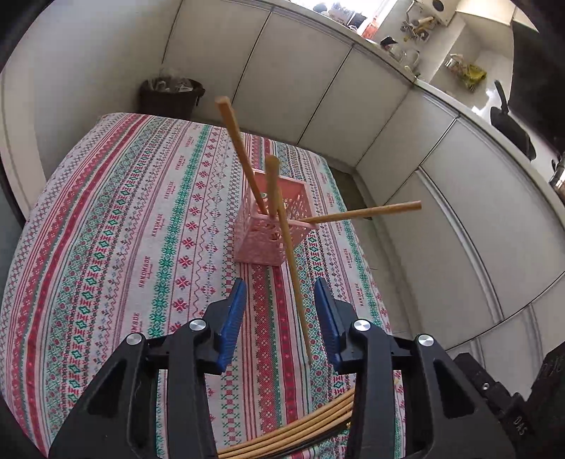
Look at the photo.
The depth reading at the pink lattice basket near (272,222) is 22.1 centimetres.
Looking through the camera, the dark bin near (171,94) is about 59.0 centimetres away.
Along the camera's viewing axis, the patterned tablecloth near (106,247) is 20.6 centimetres out.
